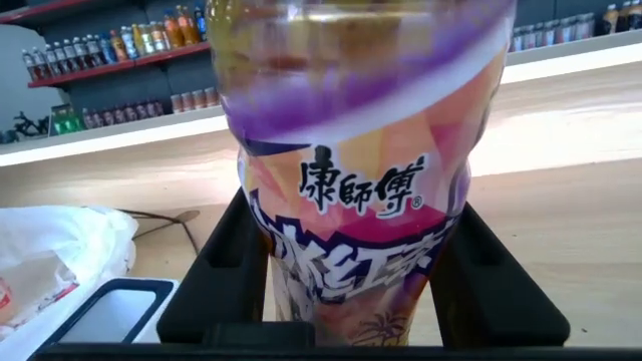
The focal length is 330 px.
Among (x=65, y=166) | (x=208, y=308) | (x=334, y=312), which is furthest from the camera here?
(x=65, y=166)

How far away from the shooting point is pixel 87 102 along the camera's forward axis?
211.6 cm

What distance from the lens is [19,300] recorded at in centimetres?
44.1

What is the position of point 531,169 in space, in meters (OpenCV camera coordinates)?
(0.319, -0.016, 0.502)

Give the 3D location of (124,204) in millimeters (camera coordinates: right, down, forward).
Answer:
(-408, 49, 687)

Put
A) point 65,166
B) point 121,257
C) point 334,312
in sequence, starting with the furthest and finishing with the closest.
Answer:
point 65,166
point 121,257
point 334,312

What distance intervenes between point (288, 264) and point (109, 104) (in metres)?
2.495

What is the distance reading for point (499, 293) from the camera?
0.073m

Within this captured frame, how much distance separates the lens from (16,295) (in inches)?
17.38

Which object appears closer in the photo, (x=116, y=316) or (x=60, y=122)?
(x=116, y=316)

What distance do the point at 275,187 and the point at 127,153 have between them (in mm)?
665

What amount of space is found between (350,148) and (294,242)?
0.101 ft

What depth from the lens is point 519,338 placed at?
0.213 ft

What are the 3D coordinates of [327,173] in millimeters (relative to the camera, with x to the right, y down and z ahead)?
(1, -1, 67)

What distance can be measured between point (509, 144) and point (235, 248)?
0.505m

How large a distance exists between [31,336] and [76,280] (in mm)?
157

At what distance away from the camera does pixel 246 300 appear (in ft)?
0.246

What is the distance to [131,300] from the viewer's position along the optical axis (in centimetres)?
29.3

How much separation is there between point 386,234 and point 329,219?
1.4 cm

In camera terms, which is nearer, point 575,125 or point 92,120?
point 575,125

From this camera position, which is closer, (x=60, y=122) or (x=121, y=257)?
(x=121, y=257)

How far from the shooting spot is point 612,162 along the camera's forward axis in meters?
0.476

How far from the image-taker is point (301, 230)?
78 mm
